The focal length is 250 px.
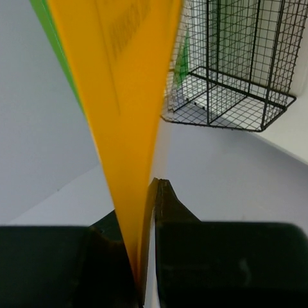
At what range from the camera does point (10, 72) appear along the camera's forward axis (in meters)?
0.385

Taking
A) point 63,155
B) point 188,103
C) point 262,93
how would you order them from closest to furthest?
point 262,93, point 63,155, point 188,103

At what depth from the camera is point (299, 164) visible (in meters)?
0.501

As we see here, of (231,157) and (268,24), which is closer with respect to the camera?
(268,24)

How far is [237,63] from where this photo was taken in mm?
479

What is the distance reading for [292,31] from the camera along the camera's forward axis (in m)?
0.370

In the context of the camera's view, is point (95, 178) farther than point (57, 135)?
Yes

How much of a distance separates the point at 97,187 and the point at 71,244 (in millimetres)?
518

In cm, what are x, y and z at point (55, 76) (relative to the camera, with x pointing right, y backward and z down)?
(-16.6, -43.2, -13.2)

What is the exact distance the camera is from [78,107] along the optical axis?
0.491m

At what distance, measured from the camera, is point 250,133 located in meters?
0.568

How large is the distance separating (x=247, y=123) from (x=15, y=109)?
449 millimetres

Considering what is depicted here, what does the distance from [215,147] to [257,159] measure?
3.79 inches

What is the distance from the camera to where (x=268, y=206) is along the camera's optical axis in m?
0.468

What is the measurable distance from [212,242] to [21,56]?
43.7 cm

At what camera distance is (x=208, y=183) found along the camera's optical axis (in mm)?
518

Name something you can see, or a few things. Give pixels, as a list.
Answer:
- thin yellow folder (120, 96)

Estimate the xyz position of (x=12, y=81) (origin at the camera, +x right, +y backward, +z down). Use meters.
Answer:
(-0.217, -0.393, -0.111)
